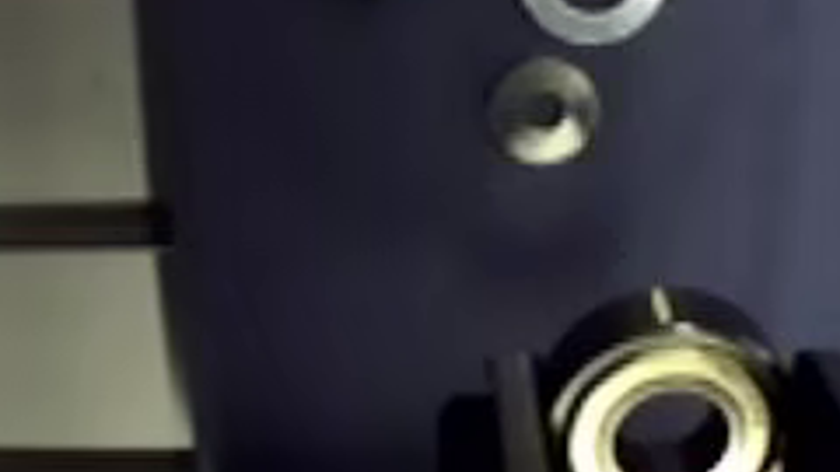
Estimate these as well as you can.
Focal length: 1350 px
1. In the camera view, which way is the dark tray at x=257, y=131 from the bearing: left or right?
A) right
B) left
B)
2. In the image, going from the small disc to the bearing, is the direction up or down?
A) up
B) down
B)
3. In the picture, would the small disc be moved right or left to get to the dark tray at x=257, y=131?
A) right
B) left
B)
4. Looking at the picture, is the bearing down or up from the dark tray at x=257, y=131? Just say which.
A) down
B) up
A)
